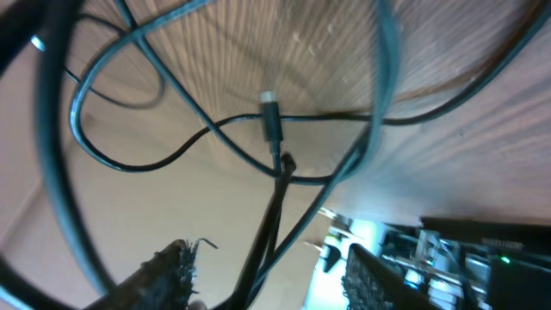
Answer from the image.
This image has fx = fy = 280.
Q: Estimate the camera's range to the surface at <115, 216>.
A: 789 mm
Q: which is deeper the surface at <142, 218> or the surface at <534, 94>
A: The surface at <142, 218>
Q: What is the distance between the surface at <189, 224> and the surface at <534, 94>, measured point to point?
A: 814 mm
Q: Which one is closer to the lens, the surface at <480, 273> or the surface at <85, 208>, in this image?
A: The surface at <480, 273>
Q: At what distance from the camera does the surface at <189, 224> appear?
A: 813 mm
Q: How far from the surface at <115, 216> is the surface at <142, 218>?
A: 73 mm
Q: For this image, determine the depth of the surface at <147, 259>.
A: 782 mm
